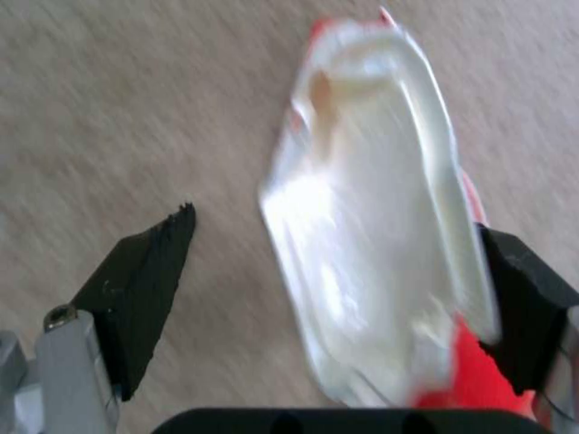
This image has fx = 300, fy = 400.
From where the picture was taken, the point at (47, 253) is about 9.9 centimetres away.
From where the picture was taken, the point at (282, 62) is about 14.8 centimetres away.
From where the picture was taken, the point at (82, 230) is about 10.4 centimetres away.
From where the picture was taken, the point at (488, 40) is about 21.1 centimetres away.
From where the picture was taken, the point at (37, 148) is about 10.6 centimetres away.
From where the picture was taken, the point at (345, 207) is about 13.6 centimetres away.
